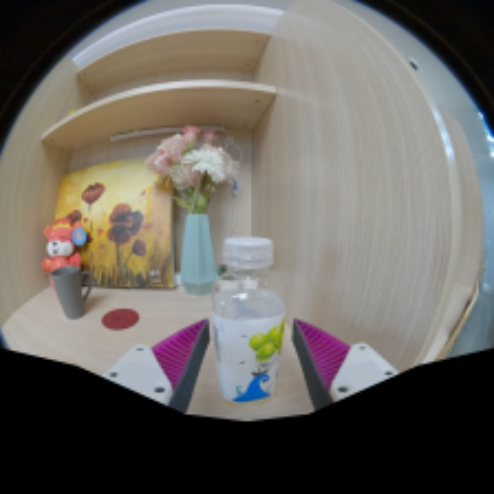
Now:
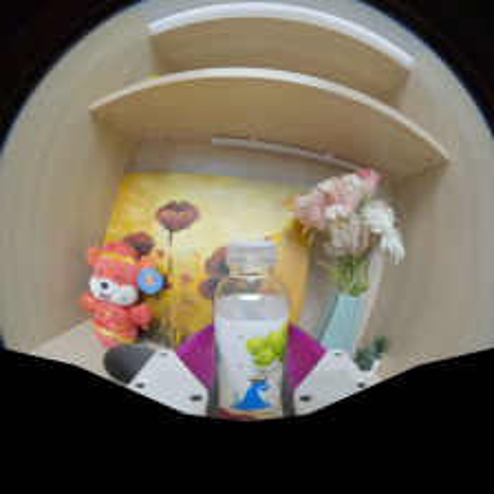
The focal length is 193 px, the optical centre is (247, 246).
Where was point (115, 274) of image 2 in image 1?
[60, 235]
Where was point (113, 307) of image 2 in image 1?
[60, 259]
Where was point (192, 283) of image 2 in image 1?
[103, 232]
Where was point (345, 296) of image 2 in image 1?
[191, 215]
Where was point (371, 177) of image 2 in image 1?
[190, 132]
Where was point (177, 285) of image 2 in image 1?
[95, 237]
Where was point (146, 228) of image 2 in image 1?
[77, 206]
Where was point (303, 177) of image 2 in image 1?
hidden
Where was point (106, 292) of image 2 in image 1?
[56, 247]
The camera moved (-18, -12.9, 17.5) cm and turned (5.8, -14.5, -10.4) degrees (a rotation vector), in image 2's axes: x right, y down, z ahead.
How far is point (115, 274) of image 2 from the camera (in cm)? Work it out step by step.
In image 1: (60, 235)
Lens distortion: too large to triangulate
Estimated depth ≈ 29.4 cm
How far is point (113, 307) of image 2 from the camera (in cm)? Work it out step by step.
In image 1: (60, 259)
Lens distortion: too large to triangulate
Estimated depth ≈ 29.0 cm
